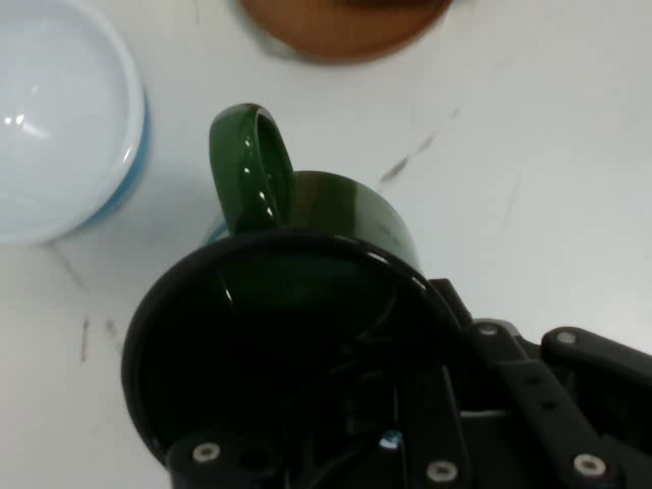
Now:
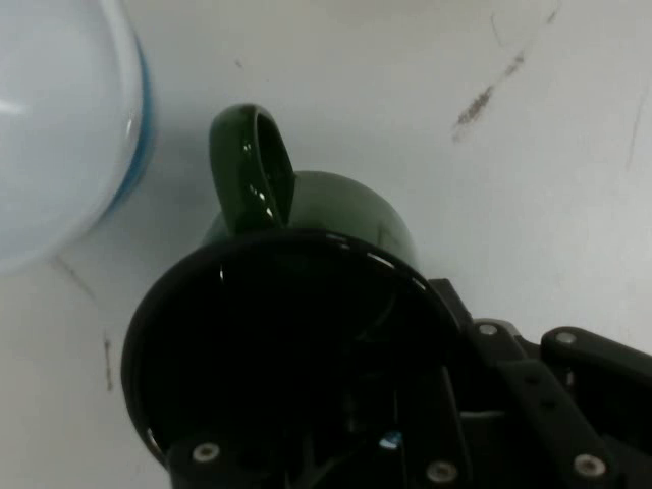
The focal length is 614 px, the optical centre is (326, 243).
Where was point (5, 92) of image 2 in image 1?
[38, 117]
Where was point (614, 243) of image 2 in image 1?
[489, 286]
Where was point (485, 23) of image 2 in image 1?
[407, 111]
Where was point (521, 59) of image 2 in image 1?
[430, 140]
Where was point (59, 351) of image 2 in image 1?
[42, 326]
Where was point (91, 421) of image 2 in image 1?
[58, 386]
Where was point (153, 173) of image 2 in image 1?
[142, 192]
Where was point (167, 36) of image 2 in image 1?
[170, 91]
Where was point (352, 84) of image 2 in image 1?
[304, 142]
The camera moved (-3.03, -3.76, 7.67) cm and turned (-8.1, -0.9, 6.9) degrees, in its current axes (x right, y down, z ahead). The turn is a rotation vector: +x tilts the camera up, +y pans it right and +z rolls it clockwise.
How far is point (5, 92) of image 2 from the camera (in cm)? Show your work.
Same point in image 1: (38, 117)
Lens distortion: small
With the camera's turn undone = (38, 117) rotated by (8.1, 0.9, -6.9) degrees = (21, 61)
Shift in y = 61 - 92 = -31 px
Pixels from centre = 61 - 243 = -182 px
Depth = (focal length * move down - pixels from centre * move ahead) / shift = (614 * (-3.76) - (-182) * 7.67) / (-31) = (-2308.64 - (-1395.94)) / (-31) = -912.7 / (-31) = 29.4 cm
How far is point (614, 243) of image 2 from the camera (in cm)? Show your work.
Same point in image 1: (489, 286)
Lens distortion: small
With the camera's turn undone = (489, 286) rotated by (8.1, 0.9, -6.9) degrees = (499, 179)
Shift in x = 499 - 614 = -115 px
Pixels from centre = 499 - 326 = 173 px
Depth = (focal length * move right - pixels from centre * move ahead) / shift = (614 * (-3.03) - 173 * 7.67) / (-115) = (-1860.42 - 1326.91) / (-115) = -3187.33 / (-115) = 27.7 cm
